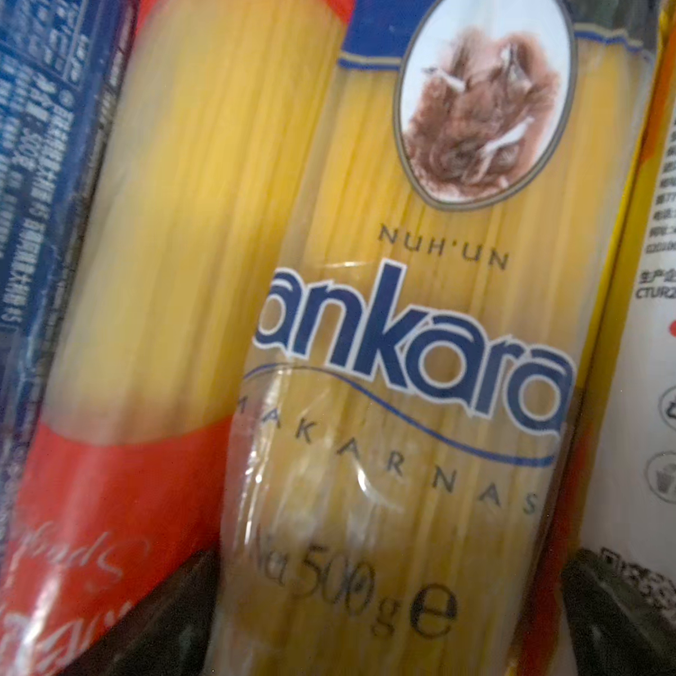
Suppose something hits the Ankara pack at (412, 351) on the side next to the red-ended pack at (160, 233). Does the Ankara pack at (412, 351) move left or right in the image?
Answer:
right
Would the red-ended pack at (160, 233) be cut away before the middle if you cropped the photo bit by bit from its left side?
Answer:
yes
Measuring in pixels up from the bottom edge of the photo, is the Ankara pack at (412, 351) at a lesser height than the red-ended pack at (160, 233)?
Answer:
yes
